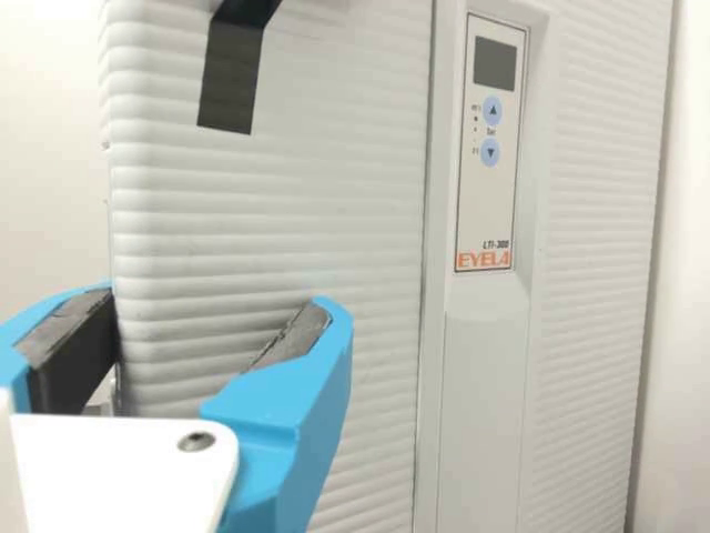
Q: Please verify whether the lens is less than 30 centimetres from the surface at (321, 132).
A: Yes
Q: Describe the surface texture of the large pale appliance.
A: Its surface is covered in horizontal ridges.
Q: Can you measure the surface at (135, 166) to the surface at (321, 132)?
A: Roughly 4.3 centimetres
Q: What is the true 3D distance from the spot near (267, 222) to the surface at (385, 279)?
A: Roughly 3.8 centimetres
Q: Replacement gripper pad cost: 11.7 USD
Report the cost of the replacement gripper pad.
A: 11.7 USD
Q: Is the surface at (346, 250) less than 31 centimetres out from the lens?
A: Yes
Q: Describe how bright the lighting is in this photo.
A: The scene is brightly lit, with the walls looking pale and washed out.
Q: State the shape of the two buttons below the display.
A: The two buttons are round.
